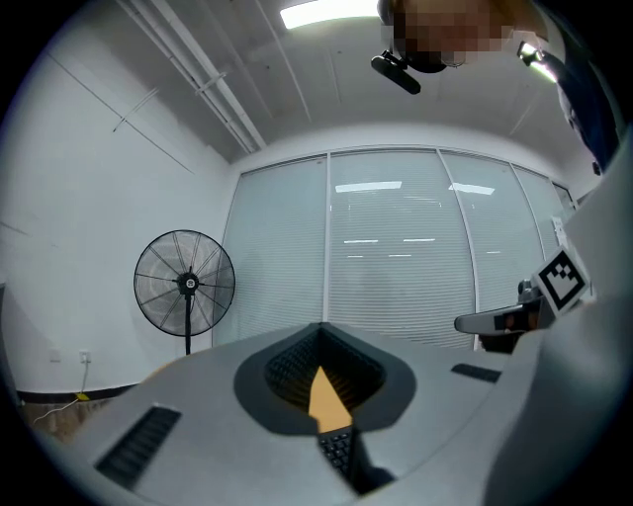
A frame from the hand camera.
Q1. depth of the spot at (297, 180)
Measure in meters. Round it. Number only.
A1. 1.31

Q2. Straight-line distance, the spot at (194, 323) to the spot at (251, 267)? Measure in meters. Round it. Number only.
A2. 0.63

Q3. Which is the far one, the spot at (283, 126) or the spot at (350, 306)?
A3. spot at (283, 126)

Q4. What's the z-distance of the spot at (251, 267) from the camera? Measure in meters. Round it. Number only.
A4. 1.19

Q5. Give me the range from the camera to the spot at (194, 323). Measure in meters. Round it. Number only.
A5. 0.84

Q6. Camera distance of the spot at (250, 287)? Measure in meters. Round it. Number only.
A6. 1.15

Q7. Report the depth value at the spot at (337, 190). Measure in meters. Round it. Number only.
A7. 1.18

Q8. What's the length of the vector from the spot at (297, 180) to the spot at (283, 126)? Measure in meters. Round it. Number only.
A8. 1.05

